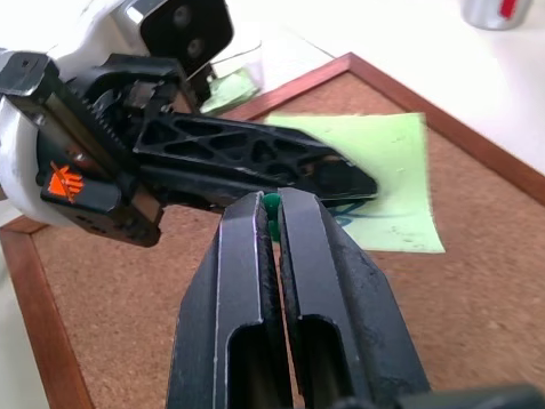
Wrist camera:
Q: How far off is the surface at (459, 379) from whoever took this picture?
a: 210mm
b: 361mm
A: a
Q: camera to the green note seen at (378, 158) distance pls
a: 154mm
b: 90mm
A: a
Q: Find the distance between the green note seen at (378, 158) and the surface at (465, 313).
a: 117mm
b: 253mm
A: a
